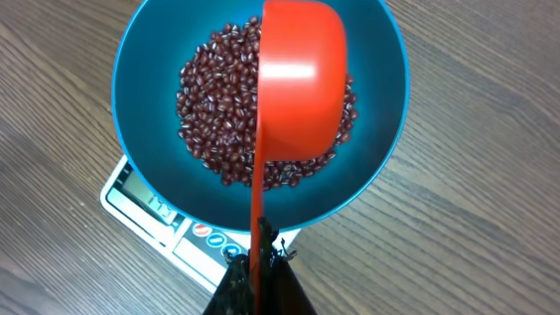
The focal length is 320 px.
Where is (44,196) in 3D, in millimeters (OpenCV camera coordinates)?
(-214, 35, 282)

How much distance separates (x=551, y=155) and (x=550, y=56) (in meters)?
0.084

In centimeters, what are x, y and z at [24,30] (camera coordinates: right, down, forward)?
(-24.6, -12.2, 29.6)

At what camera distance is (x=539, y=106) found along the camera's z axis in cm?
27.1

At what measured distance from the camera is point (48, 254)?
27.7 cm

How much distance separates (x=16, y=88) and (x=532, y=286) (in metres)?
0.479

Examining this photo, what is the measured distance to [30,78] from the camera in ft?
0.958

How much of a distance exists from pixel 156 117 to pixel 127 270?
0.147m

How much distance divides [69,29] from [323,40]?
0.298 metres

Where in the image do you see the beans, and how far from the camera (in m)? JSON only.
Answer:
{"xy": [210, 106], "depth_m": 0.223}

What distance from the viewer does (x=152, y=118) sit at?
210 mm

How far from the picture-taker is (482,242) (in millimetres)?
264

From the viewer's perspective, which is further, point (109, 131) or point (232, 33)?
point (109, 131)

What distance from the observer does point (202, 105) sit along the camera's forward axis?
22.6 centimetres

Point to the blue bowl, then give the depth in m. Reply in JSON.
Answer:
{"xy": [389, 106], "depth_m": 0.187}

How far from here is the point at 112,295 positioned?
27.2 cm

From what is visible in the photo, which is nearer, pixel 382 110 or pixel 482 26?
pixel 382 110

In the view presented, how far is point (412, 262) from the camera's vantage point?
26.5 cm

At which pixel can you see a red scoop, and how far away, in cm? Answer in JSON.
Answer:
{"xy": [295, 77], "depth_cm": 10.2}

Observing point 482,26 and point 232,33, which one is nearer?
point 232,33
